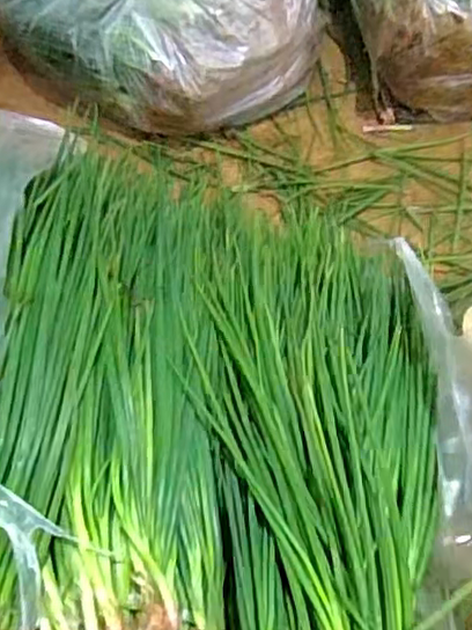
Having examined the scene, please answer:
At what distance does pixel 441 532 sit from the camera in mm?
652

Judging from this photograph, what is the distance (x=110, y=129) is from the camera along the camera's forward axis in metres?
0.99

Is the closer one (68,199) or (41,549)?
(41,549)

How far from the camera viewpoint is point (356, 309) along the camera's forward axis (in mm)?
713

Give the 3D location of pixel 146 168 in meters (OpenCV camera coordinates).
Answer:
(-0.127, -0.207, 0.976)

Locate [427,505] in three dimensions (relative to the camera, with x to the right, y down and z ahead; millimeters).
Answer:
(178, 177, 646)

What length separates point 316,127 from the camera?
103.5cm

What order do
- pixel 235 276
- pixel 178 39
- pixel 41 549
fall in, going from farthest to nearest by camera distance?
pixel 178 39 → pixel 235 276 → pixel 41 549

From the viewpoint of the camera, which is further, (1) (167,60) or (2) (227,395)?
(1) (167,60)

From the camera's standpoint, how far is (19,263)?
22.00 inches

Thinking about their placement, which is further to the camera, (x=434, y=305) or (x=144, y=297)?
(x=434, y=305)

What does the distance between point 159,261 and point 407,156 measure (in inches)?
21.12

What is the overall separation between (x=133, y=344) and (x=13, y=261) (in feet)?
0.39

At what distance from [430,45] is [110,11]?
424 millimetres

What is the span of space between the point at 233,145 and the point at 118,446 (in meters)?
0.62

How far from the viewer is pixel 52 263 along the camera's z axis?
0.55 meters

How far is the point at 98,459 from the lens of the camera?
50.1 centimetres

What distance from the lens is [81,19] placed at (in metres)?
0.90

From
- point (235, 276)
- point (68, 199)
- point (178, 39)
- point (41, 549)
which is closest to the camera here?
point (41, 549)

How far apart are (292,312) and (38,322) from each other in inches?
9.51

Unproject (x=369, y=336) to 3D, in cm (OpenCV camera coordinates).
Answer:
(13.5, 2.2, 70.3)

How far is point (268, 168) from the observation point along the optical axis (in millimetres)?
989

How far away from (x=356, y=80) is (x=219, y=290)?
1.954 ft
